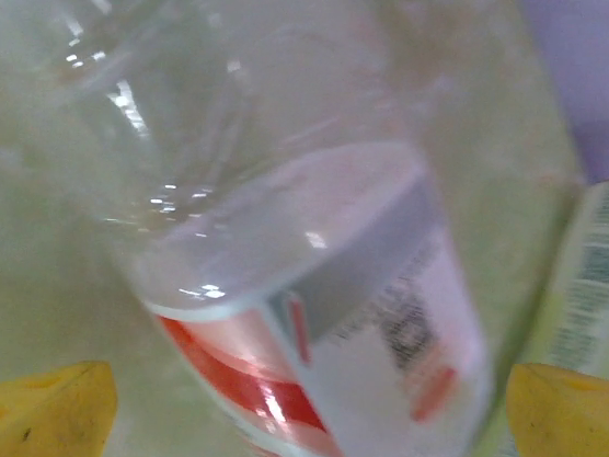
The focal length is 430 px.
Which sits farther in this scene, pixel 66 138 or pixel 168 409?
pixel 168 409

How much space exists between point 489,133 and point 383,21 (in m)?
0.071

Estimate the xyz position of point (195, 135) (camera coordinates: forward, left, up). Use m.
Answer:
(0.117, 0.030, 0.025)

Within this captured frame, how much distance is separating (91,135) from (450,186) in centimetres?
13.2

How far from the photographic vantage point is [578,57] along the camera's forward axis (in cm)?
21.4

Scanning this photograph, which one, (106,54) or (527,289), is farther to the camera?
(527,289)

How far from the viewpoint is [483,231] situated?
19.0 centimetres

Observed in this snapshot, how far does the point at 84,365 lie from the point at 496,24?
0.195 meters

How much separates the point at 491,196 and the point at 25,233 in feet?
0.572

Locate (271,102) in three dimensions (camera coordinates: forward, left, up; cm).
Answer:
(12.8, 1.0, 3.8)

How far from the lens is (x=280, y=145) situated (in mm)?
131

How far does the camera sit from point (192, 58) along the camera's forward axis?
11.4 cm

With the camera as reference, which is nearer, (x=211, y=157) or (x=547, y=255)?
(x=211, y=157)

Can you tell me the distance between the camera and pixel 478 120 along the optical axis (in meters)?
0.181

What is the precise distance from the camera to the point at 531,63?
19.8 cm

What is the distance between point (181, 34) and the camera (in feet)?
0.367

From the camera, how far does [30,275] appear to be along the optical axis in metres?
0.100

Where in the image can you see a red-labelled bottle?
(316,322)
